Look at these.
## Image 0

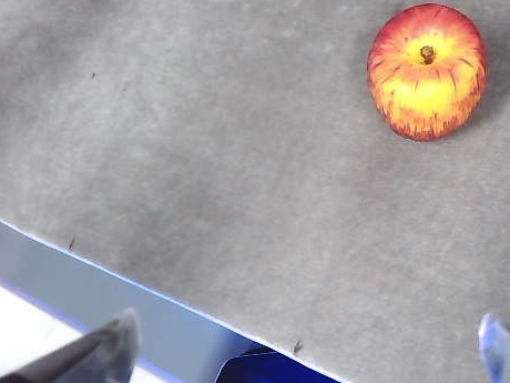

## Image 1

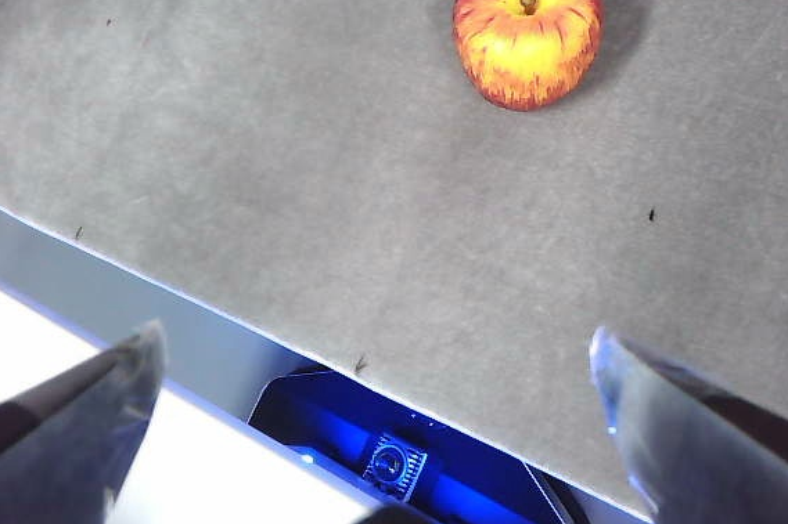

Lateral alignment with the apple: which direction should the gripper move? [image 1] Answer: right
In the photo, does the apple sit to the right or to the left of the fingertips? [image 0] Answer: right
